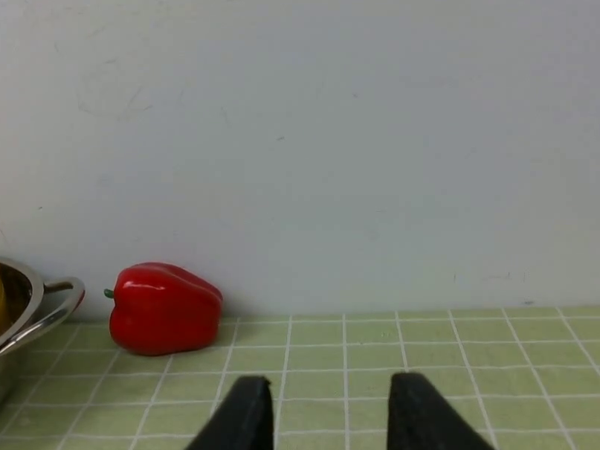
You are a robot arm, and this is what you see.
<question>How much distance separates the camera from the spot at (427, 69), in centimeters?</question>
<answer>Roughly 54.5 cm from the viewpoint.</answer>
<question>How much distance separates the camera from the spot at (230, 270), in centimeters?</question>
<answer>Roughly 61.2 cm from the viewpoint.</answer>
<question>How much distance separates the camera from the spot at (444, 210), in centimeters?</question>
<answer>Roughly 59.1 cm from the viewpoint.</answer>
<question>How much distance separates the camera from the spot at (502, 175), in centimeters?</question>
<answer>Roughly 57.9 cm from the viewpoint.</answer>
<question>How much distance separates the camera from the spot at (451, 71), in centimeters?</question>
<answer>Roughly 54.5 cm from the viewpoint.</answer>
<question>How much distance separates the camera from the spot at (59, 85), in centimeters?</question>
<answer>Roughly 55.0 cm from the viewpoint.</answer>
